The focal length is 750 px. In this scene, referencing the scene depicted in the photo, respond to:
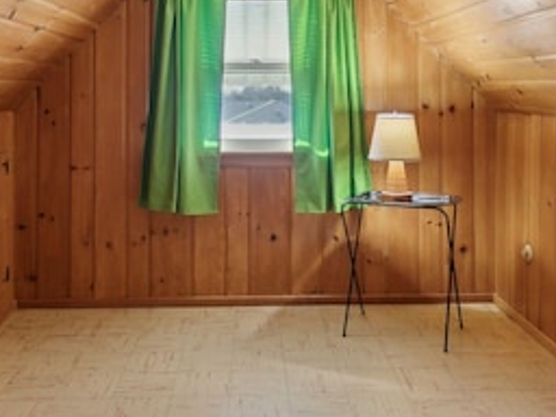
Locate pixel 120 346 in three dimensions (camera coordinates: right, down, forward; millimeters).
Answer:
(-755, 645, 3645)

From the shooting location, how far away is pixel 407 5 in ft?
12.4

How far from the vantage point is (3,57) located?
121 inches

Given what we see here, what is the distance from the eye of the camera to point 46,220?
4.18 meters

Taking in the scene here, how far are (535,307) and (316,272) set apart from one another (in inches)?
46.4

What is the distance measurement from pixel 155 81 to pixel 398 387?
203 cm

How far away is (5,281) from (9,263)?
105 mm

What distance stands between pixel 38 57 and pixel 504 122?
8.17ft

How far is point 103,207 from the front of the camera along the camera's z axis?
4.19 m

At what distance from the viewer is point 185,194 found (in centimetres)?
407

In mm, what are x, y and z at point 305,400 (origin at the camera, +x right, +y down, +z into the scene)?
(102, 732, 2999)

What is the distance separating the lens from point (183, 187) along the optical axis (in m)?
4.06

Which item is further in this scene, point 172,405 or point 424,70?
point 424,70

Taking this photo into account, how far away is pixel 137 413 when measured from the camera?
290 cm

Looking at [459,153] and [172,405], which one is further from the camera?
[459,153]

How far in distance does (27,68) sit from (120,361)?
1462mm

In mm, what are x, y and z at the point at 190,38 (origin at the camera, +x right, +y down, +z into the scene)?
(-482, -933, 3970)

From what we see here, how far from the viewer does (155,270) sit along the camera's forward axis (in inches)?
167

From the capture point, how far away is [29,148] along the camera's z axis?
411cm

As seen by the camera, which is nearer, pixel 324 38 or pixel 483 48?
pixel 483 48

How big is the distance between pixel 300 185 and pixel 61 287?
1457 mm
